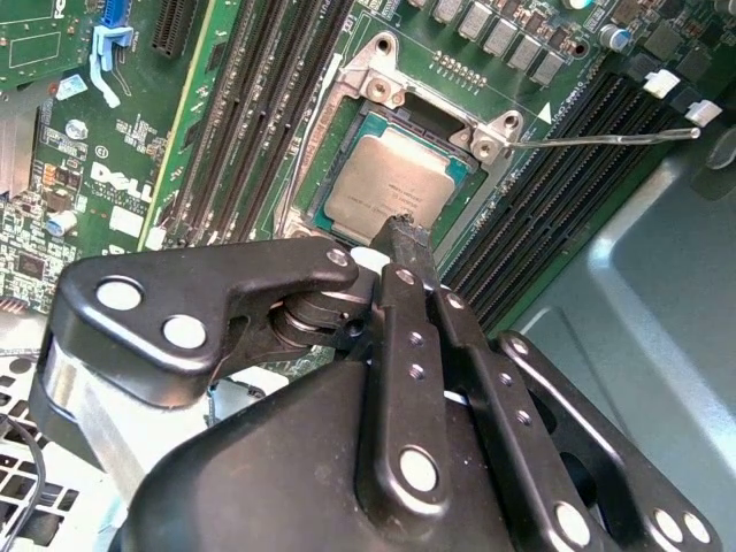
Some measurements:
Which of these is closer to the viewer: point (127, 344) or point (383, 267)?
=> point (127, 344)
Which of these is closer to the viewer: point (240, 83) or point (324, 327)?
=> point (324, 327)
Which of these is closer to the viewer: point (281, 17) or point (69, 224)?
=> point (281, 17)
Let me know the depth of point (702, 246).
=> 0.158 m
